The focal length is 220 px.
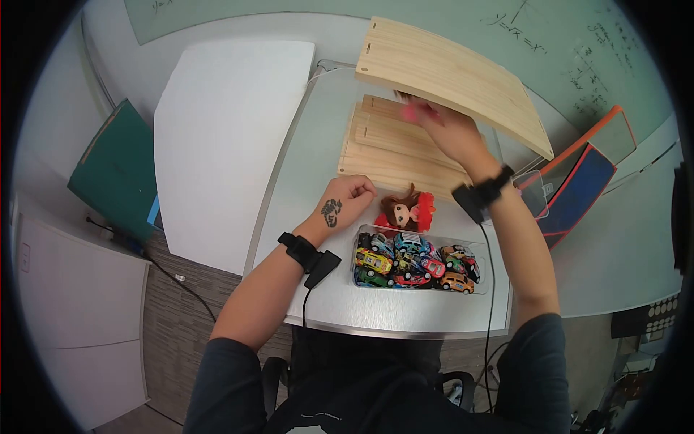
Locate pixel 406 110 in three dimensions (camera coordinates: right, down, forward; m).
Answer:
(0.100, -0.192, 0.352)

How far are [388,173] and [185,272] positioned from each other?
1.09 meters

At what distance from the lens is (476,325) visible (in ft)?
1.23

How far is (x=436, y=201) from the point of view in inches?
17.52

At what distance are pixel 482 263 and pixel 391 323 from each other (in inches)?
8.23

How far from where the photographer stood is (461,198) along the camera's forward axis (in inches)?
12.88

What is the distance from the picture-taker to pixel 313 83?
0.51 metres

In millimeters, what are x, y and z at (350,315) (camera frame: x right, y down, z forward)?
(0, 168, 362)

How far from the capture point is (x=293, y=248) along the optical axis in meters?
0.32

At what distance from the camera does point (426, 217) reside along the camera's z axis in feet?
1.26

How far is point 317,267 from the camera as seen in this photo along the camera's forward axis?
343 millimetres

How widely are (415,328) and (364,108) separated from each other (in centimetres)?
42.8

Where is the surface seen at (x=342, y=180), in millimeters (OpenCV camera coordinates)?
(-13, -61, 353)

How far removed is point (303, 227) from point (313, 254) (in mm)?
46

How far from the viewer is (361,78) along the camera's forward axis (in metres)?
0.21

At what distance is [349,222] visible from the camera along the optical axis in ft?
1.15
